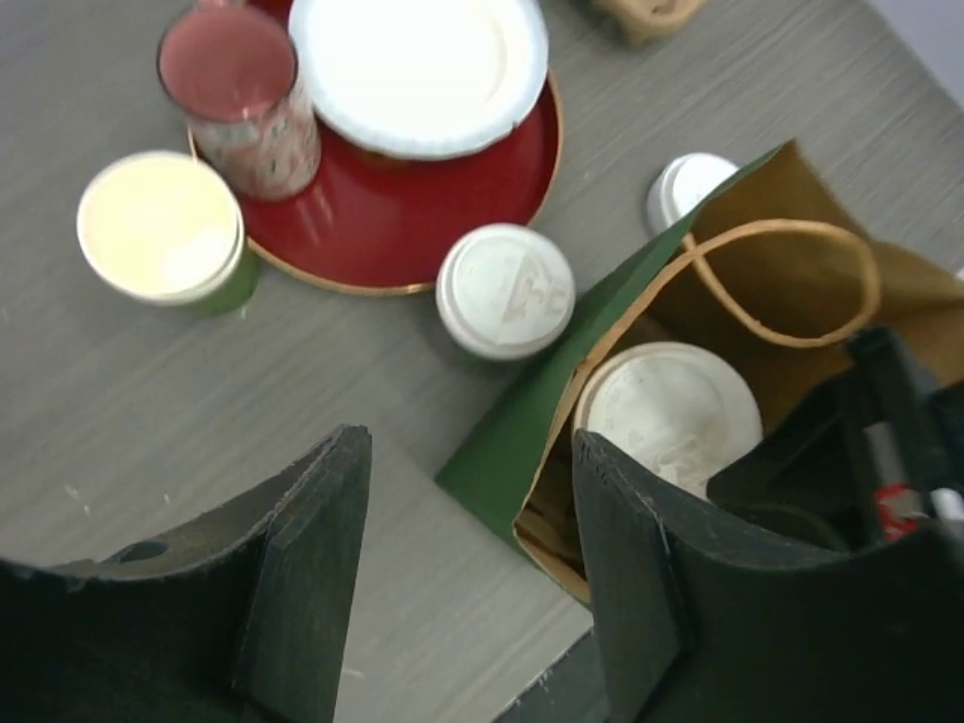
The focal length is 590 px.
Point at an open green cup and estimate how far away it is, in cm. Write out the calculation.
Pixel: (161, 226)
Edge pixels: (157, 305), (182, 154)
Size in pixels = sqrt((182 - 157)**2 + (305 - 154)**2) = 153 px
Actual size ~ 9.2 cm
Distance = focal length * actual size / size in pixels = 590 * 9.2 / 153 = 35.5 cm
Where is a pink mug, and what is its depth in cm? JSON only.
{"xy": [243, 91], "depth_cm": 36.9}
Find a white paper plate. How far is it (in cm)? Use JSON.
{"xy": [419, 68], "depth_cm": 49.4}
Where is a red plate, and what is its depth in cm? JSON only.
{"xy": [407, 226], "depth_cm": 49.5}
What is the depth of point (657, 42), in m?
0.559
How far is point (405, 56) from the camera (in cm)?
49.4
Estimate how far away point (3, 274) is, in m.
0.449
